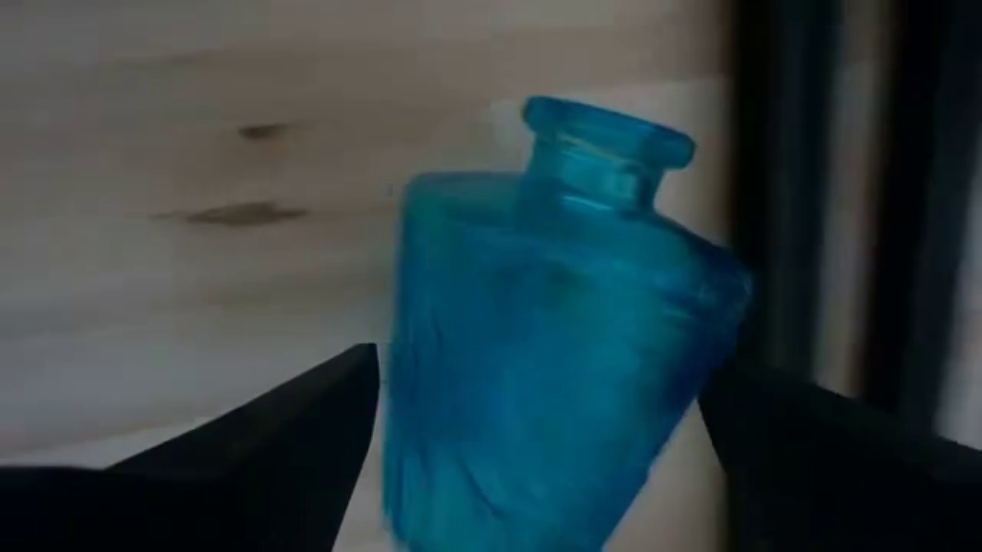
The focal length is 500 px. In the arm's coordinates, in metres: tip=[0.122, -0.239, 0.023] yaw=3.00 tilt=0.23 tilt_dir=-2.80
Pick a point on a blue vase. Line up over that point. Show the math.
Blue vase: at (554, 331)
Going straight down, the gripper lands at: (543, 362)
Gap right in the picture ≈ 0.000 m
Gap up in the picture ≈ 0.010 m
Picture right, in the arm's axes = (cos(yaw), sin(yaw)) = (cos(3.00), sin(3.00)) = (-0.990, 0.141)
Picture up, in the arm's axes = (-sin(yaw), cos(yaw)) = (-0.141, -0.990)
Move = gap right × picture right + gap up × picture up = 0.000 × (-0.990, 0.141) + 0.010 × (-0.141, -0.990) = (-0.001, -0.010) m
New position = tip + move = (0.122, -0.239) + (-0.001, -0.010) = (0.121, -0.249) m
Distance to move = √((-0.001)² + (-0.010)²) = 0.010 m
Lined up before moving (within 0.02 m)? 0.010 < 0.02, so yes
